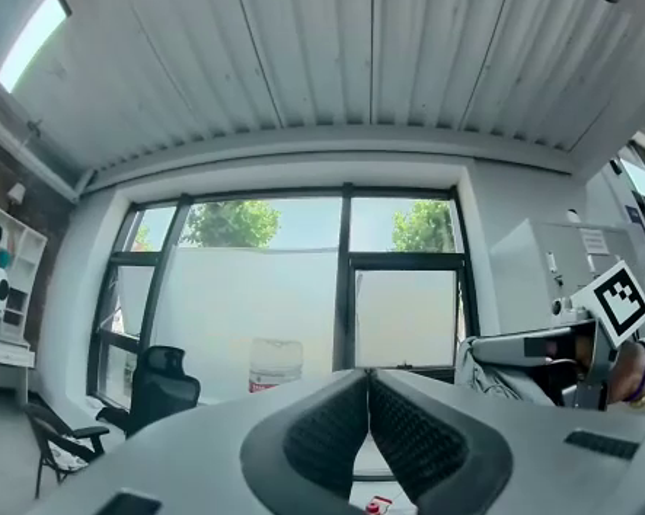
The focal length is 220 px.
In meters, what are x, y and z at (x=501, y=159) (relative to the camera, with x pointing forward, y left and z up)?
(1.491, -1.572, 0.926)

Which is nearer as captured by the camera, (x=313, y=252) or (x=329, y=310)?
(x=329, y=310)

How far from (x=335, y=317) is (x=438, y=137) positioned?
1.71m

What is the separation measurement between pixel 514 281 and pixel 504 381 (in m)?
1.18

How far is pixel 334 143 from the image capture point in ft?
5.68

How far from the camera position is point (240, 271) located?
6.427ft

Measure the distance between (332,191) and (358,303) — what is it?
1.07 metres

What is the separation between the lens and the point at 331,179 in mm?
1990

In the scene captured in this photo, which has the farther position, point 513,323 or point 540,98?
point 540,98

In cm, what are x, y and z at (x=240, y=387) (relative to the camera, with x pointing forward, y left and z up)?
(161.8, 68.7, -102.8)

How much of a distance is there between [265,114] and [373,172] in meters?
1.07

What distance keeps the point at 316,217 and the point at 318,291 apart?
691 millimetres

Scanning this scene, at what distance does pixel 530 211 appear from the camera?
1.30 meters

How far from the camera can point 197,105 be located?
5.486 ft

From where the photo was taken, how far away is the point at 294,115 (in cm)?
174.8

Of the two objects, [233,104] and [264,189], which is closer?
[233,104]

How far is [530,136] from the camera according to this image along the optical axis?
1.37 meters

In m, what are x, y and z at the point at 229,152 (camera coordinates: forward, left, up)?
(1.917, 0.877, 0.956)

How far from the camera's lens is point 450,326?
4.976 ft

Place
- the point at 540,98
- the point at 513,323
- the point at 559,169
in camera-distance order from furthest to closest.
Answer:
the point at 559,169 → the point at 540,98 → the point at 513,323

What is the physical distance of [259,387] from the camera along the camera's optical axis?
0.90 m

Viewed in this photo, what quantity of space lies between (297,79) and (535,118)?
2054 millimetres

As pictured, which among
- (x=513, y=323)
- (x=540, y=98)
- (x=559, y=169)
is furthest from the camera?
(x=559, y=169)
